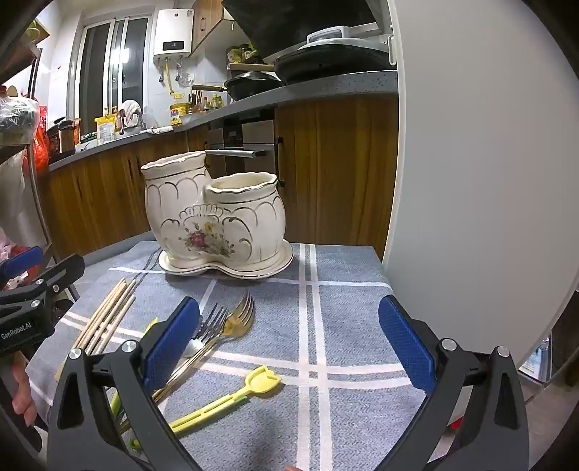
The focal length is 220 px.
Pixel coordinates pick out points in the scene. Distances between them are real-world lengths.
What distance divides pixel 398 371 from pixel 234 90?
1.321 m

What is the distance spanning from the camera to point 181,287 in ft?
0.855

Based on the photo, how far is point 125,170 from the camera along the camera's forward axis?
1149mm

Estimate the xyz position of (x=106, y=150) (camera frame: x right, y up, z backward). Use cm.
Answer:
(-116.4, 56.4, -100.8)

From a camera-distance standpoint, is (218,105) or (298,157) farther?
(218,105)

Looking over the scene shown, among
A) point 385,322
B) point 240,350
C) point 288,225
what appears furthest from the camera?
point 288,225

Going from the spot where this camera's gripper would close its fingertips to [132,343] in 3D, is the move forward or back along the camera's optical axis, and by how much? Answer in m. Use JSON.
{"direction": "back", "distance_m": 0.066}

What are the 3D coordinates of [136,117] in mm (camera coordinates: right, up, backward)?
(-1245, 996, -1330)

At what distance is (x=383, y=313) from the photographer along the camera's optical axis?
0.102 m

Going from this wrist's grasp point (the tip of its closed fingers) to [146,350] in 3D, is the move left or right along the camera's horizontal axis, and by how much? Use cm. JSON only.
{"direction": "left", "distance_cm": 5.4}

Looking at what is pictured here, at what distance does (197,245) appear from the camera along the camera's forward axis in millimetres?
245

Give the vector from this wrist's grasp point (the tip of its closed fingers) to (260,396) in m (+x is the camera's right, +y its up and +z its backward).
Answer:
(-0.021, -0.086, -0.010)

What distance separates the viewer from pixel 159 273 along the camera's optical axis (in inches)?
11.19

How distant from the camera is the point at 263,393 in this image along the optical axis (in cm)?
14.2

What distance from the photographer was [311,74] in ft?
1.329

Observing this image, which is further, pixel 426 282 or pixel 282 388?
pixel 426 282

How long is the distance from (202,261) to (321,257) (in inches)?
6.38

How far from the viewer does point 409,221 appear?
268 mm

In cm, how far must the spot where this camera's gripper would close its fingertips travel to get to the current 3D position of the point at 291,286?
13.4

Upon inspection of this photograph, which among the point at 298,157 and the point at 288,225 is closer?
the point at 298,157

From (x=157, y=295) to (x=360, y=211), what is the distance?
414 mm

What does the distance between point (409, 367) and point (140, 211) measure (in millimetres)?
1661

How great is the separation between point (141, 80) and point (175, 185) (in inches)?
87.21

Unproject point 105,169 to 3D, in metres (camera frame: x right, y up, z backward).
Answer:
(-1.184, 0.449, -1.045)

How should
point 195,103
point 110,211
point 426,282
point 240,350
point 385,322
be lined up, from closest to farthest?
point 385,322 → point 240,350 → point 426,282 → point 110,211 → point 195,103

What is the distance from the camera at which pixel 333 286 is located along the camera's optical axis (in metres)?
0.257
